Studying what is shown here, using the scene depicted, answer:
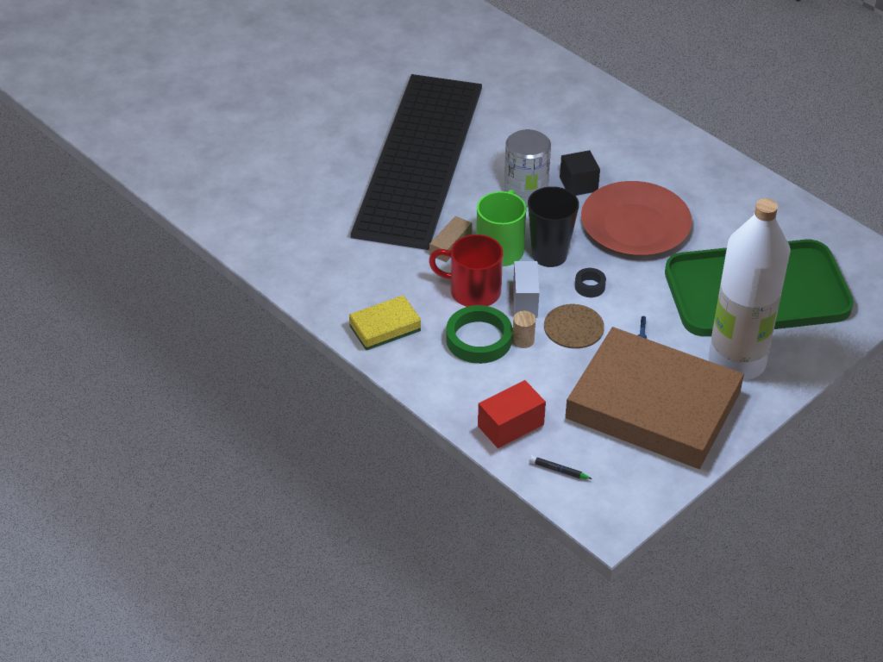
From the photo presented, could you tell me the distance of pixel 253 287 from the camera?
2670 mm

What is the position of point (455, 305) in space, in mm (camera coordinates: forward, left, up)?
(2642, -22, 40)

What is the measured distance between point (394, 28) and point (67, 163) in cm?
113.3

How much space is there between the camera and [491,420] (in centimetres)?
241.8

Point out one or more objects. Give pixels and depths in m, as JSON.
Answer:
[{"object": "cylinder", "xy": [523, 329], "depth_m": 2.550}, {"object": "box", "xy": [450, 235], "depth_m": 2.716}]

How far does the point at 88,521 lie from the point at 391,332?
95.0 cm

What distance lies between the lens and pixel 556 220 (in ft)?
8.586

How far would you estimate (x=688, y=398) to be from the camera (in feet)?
8.044

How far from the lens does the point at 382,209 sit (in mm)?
2777

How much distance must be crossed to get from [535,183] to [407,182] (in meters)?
0.218

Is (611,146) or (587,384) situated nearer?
(587,384)

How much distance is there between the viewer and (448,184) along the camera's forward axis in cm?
282.6

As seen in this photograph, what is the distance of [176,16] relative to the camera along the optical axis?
317.4 cm

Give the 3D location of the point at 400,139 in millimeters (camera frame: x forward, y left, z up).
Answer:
(2900, 70, 329)

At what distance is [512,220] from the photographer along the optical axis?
2725 mm

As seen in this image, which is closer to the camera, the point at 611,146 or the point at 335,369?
the point at 611,146

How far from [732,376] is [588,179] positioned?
1.604 feet

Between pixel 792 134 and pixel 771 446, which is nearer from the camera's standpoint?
pixel 771 446
